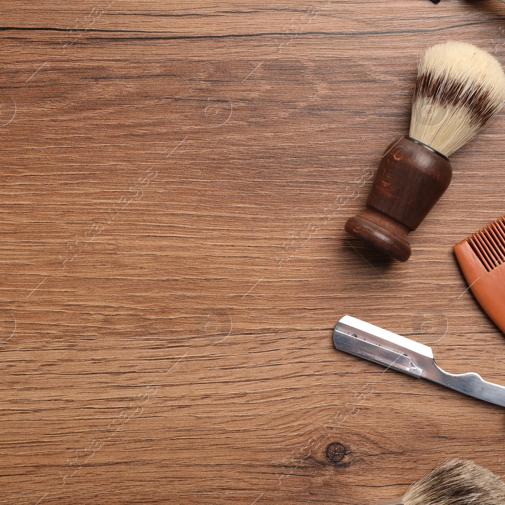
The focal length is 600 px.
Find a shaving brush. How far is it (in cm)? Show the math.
Position in the image: (429, 143)
Edges: (376, 247), (479, 49)
Span in the image = sqrt((479 - 376)**2 + (247 - 49)**2) = 223 px
True span ~ 9.6 cm
Depth = focal length * true span / span in the image = 600 * 9.6 / 223 = 25.8 cm
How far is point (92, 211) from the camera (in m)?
0.277
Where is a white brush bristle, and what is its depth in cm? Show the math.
Position in the image: (456, 95)
Edges: (430, 146), (478, 49)
Span in the image = sqrt((478 - 430)**2 + (146 - 49)**2) = 108 px
True span ~ 4.8 cm
Depth = focal length * true span / span in the image = 600 * 4.8 / 108 = 26.7 cm
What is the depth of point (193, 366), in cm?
27.5
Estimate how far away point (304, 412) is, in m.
0.278
